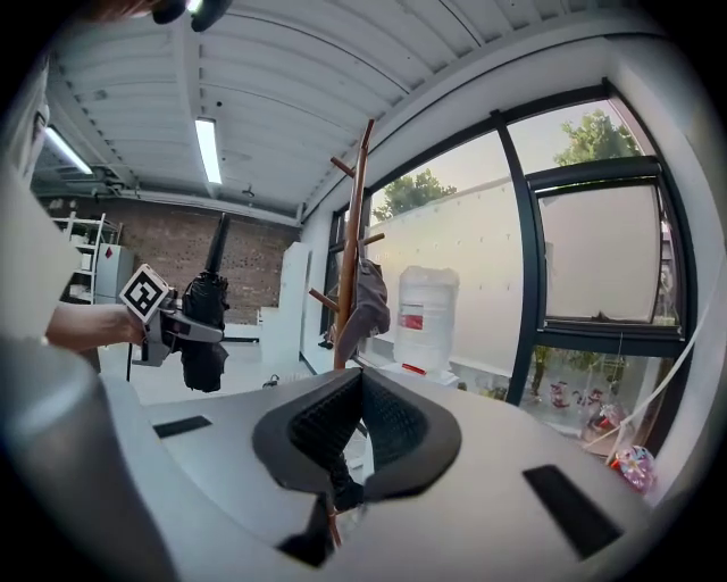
Comparing the surface at (476, 315) with the stand at (350, 263), the nearer to the camera is the stand at (350, 263).
The surface at (489, 209) appears at a camera distance of 0.94 m.
The surface at (343, 134) is at a depth of 1.53 m.
